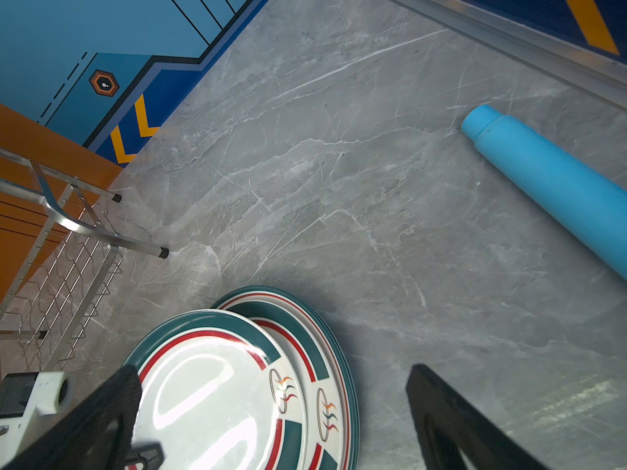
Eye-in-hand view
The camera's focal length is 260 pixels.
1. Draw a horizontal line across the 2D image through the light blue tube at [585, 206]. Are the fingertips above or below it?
Below.
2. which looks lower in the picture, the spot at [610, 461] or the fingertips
The spot at [610, 461].
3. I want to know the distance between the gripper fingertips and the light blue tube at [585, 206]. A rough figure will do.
0.22 metres.
